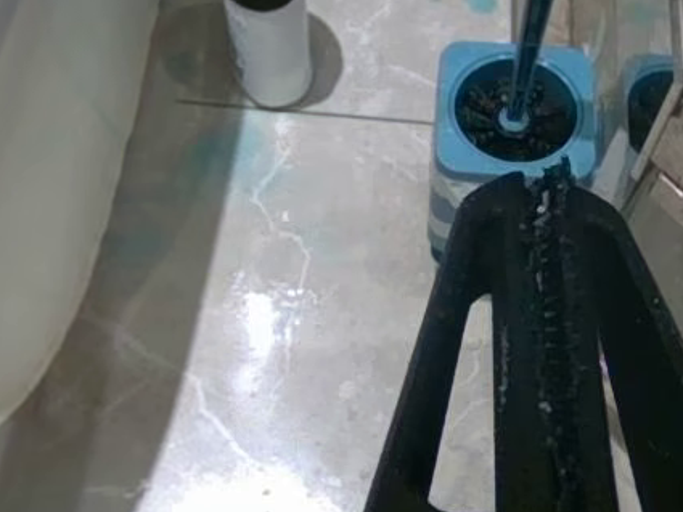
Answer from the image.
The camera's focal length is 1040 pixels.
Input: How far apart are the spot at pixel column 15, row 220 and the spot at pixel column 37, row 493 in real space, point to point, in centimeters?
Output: 19.1 centimeters.
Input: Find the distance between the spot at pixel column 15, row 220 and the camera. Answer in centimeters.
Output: 69.1 centimeters.
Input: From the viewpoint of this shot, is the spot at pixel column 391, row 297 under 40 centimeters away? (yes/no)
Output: No.
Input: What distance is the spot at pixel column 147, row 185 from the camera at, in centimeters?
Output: 82.6 centimeters.
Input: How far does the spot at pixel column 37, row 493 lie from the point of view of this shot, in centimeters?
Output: 73.1 centimeters.
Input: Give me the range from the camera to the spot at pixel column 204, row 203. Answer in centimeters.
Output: 82.1 centimeters.
